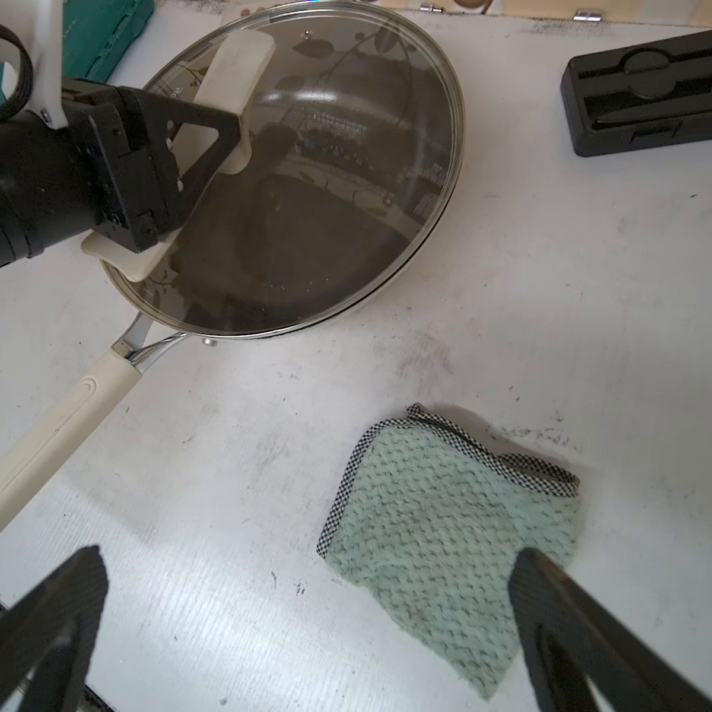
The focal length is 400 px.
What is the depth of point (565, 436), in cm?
28.3
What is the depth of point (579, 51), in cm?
38.2
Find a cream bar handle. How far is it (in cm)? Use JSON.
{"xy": [234, 56], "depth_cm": 27.2}
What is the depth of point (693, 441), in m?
0.265
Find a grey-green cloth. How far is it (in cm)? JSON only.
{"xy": [450, 543], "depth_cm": 27.5}
